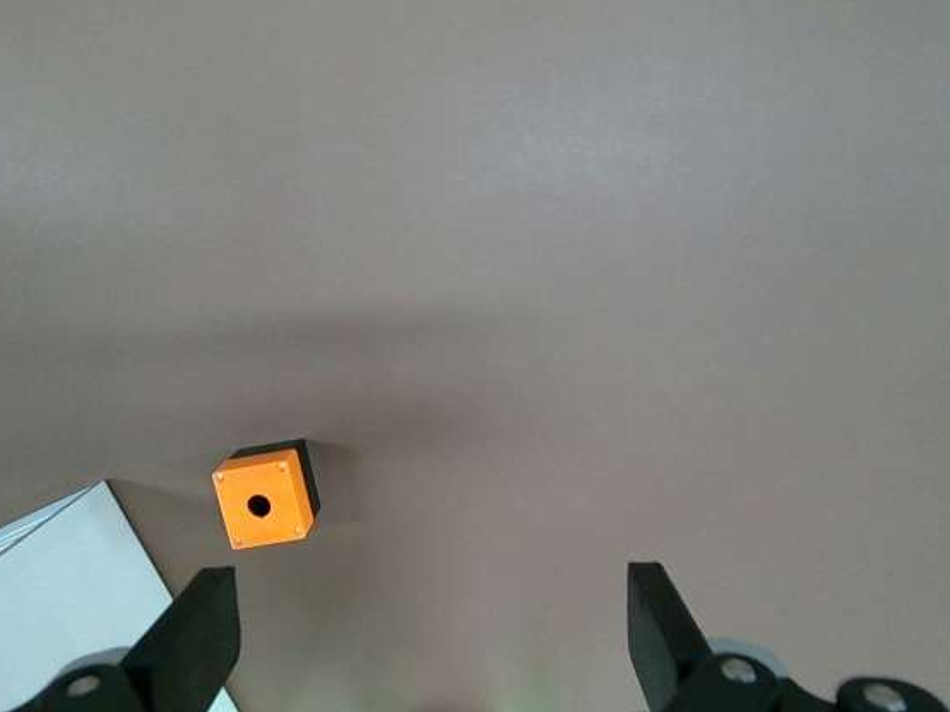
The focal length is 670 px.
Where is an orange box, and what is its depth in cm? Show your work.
Pixel: (264, 485)
Edges: (219, 504), (315, 485)
Span in the image = √((315 − 219)² + (504 − 485)²) = 98 px
Physical span ≈ 8.9 cm
Depth = focal length × physical span / span in the image = 670 × 8.9 / 98 = 60.8 cm
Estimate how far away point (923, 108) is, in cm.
59.9
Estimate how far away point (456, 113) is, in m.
0.606
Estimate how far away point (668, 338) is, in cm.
64.2
